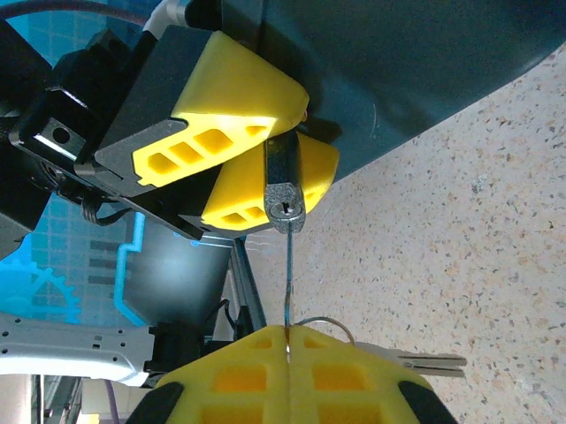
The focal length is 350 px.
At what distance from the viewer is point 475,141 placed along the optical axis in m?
0.184

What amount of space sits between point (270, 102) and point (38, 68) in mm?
144

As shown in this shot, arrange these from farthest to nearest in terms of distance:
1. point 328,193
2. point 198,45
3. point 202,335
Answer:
point 202,335 → point 328,193 → point 198,45

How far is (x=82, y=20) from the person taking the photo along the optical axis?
0.562 m

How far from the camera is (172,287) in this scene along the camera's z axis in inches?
31.61

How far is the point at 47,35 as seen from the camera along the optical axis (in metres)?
0.558

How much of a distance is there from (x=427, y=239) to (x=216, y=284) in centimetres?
68.6

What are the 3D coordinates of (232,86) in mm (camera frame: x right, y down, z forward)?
(-16, -41, 109)

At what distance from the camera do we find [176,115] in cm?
10.5

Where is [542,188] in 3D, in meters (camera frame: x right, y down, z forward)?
(0.111, -0.012, 0.147)

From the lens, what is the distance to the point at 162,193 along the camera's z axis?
141 mm

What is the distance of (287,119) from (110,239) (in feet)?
2.346

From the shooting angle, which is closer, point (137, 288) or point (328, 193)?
point (328, 193)

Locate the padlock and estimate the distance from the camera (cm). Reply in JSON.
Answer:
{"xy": [284, 188], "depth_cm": 10.9}

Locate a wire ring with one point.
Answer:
[330,323]

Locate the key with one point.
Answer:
[287,283]

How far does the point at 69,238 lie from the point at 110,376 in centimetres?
38.3

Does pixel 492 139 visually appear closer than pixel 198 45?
No

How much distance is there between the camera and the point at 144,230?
729mm

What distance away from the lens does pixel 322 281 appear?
33.5cm
